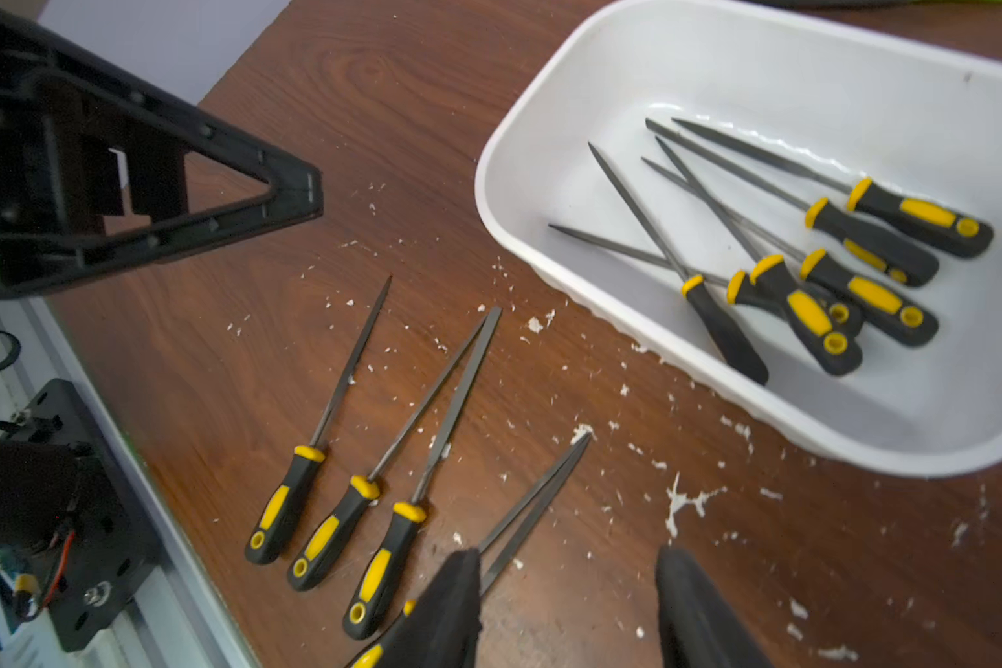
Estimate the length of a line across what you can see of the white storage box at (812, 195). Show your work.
Actual span ≈ 16.8 cm
Edges: (719, 393), (888, 36)
Span in the image = sqrt((888 - 719)^2 + (393 - 36)^2) = 395 px
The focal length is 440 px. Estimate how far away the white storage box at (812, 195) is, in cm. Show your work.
Depth = focal length * actual span / span in the image = 440 * 16.8 / 395 = 18.7 cm
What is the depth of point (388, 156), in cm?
36.9
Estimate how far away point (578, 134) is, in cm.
28.6
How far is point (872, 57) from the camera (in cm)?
19.6
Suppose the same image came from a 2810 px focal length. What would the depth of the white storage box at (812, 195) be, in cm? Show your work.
Depth = focal length * actual span / span in the image = 2810 * 16.8 / 395 = 119.5 cm
